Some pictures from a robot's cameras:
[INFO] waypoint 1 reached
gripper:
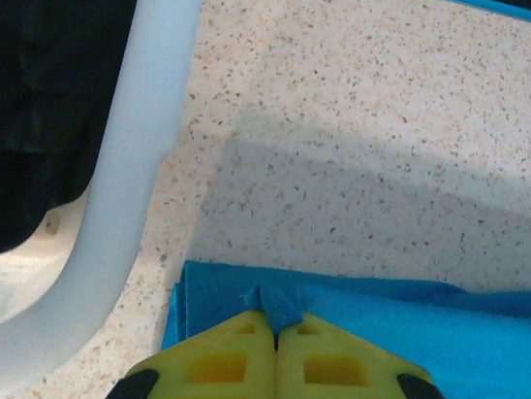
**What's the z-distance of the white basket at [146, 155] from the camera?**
I'd say 94 millimeters.

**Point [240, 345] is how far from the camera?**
The depth is 73 millimeters.

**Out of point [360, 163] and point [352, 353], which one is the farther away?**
The more distant is point [360, 163].

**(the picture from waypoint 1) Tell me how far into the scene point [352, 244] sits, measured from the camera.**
It's roughly 213 millimeters from the lens.

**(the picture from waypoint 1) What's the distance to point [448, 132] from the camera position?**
That's 246 millimeters.

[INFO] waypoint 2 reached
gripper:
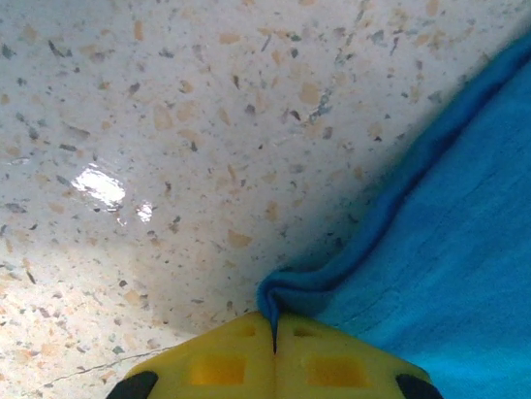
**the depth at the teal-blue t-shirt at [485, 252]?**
Maybe 85 millimeters.

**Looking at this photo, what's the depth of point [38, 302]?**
That's 91 millimeters.

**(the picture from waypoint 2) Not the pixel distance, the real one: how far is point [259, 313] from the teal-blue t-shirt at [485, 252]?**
About 53 millimeters.

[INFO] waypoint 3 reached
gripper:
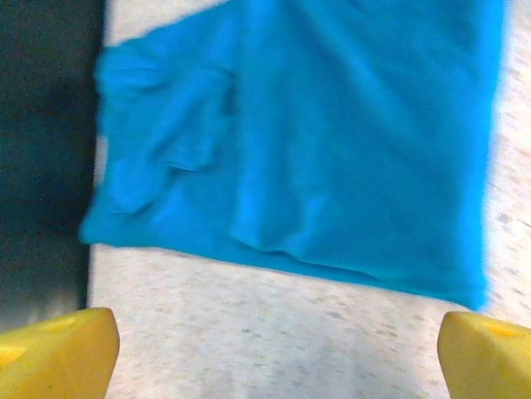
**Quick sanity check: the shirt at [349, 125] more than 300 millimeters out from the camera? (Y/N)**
N

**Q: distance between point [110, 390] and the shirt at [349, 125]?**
That's roughly 393 millimeters.

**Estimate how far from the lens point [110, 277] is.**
Its depth is about 445 millimeters.

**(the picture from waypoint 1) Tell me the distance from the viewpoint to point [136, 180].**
Estimated at 92 millimeters.

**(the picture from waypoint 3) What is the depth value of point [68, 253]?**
Approximately 480 millimeters.

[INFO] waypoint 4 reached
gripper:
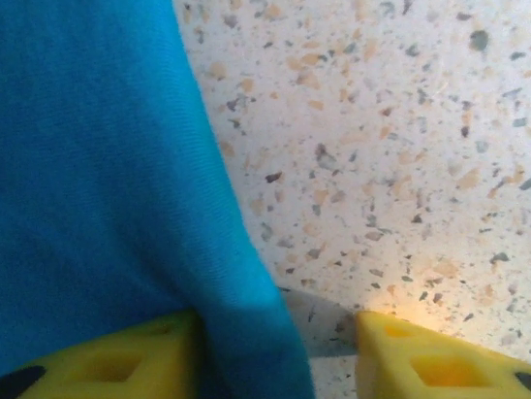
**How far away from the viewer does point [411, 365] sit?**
Depth: 69 millimeters.

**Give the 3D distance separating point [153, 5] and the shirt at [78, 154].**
34 millimeters

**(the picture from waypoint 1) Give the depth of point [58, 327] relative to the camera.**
I'd estimate 80 millimeters.

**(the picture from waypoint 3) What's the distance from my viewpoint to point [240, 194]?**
Somewhere near 301 millimeters.

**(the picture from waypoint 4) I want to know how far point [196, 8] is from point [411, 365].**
79 millimeters

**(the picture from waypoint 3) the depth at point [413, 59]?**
Maybe 211 millimeters.

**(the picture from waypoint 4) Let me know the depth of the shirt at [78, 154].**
The shirt at [78, 154] sits about 79 millimeters away.

